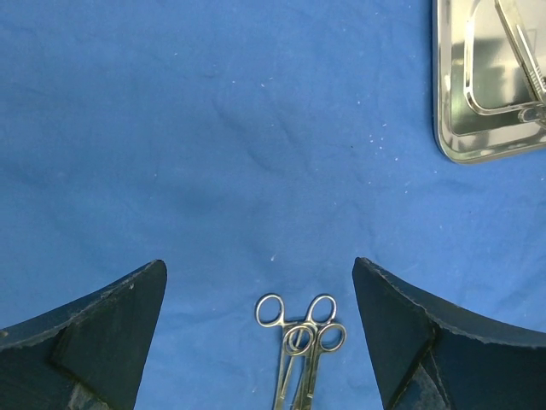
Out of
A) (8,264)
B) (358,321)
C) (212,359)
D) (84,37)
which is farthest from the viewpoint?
(358,321)

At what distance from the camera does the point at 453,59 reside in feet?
0.800

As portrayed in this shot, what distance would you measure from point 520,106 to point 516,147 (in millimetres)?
34

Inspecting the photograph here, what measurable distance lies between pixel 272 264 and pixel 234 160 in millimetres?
85

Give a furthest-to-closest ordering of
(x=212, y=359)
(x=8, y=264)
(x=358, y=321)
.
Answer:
(x=358, y=321), (x=212, y=359), (x=8, y=264)

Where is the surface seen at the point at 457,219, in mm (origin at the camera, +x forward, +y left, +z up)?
(290, -157, -10)

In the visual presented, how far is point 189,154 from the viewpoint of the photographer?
21.9 cm

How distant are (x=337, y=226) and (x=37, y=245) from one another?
20.8 cm

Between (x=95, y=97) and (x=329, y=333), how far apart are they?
25.1cm

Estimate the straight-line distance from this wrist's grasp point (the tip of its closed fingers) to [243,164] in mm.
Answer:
100

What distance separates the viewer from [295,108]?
0.747ft

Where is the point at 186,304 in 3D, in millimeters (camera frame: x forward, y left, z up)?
(248, 69, -72)

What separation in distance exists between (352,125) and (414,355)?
18.5 cm

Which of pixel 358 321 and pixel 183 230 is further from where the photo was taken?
pixel 358 321

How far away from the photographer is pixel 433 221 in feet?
0.931

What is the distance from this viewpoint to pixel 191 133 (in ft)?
0.710

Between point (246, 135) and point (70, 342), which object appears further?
point (246, 135)

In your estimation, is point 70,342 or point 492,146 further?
point 492,146

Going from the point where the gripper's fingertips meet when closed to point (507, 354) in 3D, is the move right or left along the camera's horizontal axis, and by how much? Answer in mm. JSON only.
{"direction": "right", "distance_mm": 44}

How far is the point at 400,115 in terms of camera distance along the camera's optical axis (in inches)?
9.81

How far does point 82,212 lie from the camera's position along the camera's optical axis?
213 mm

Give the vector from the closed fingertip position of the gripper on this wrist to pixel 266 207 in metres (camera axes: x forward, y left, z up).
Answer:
(0.094, 0.001, 0.025)

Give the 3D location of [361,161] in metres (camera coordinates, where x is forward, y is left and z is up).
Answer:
(0.251, -0.062, 0.035)

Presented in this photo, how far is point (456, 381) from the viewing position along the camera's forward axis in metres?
0.066

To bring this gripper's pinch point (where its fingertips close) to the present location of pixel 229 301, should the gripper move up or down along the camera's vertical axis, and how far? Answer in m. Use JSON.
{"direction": "down", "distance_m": 0.048}

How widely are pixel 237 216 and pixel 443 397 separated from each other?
183mm

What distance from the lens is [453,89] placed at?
25.1 cm
